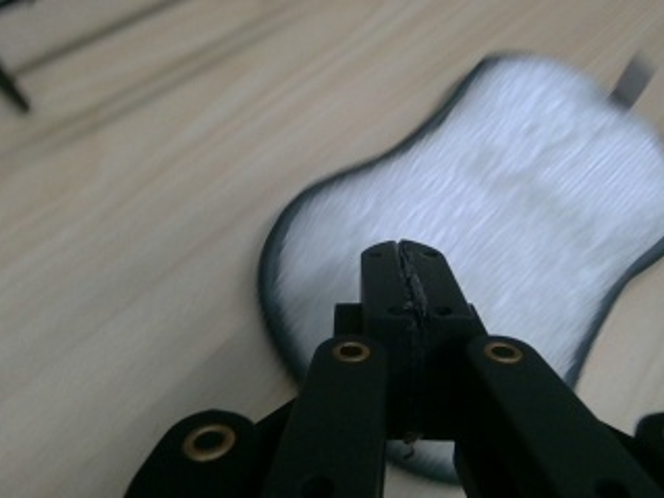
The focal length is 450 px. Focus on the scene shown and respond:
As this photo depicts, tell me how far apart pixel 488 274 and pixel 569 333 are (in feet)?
0.11

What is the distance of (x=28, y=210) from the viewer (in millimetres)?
140

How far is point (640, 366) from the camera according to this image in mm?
146

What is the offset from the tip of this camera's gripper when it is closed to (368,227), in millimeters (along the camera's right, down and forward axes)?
(-5, -15, 34)

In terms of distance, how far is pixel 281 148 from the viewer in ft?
0.53

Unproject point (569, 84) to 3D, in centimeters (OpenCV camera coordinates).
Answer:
(10.5, -7.3, 19.1)

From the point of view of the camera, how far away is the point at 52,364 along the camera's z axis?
4.88 inches

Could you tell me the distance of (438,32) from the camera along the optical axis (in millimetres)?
201

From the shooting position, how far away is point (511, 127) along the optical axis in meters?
0.17

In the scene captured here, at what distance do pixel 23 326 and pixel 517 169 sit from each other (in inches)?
6.60

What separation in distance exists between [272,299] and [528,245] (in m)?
0.09

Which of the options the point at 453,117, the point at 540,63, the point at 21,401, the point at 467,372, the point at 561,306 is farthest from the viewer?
the point at 540,63

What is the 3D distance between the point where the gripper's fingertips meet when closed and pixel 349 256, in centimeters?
2.9

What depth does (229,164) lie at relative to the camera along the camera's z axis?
6.16 inches

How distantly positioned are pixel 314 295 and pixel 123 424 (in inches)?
2.35

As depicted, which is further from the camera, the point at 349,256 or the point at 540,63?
the point at 540,63

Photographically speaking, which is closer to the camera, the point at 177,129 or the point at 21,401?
the point at 21,401

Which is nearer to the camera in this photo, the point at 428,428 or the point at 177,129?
the point at 428,428

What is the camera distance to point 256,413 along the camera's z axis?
4.91 inches

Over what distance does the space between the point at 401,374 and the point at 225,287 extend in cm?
7.6

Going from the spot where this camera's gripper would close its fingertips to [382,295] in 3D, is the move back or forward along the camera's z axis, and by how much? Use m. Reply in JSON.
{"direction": "back", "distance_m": 0.027}

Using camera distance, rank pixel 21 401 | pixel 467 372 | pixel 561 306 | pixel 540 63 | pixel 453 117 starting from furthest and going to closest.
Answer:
pixel 540 63 > pixel 453 117 > pixel 561 306 > pixel 21 401 > pixel 467 372

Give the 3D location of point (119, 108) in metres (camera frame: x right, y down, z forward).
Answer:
(-0.073, -0.049, 0.160)

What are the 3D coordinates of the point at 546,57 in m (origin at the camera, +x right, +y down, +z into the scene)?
(0.101, -0.090, 0.205)

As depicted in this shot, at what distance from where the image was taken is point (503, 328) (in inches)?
5.63

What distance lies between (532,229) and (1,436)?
169mm

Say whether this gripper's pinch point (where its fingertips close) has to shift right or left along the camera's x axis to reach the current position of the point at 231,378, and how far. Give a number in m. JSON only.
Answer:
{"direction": "left", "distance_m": 0.045}
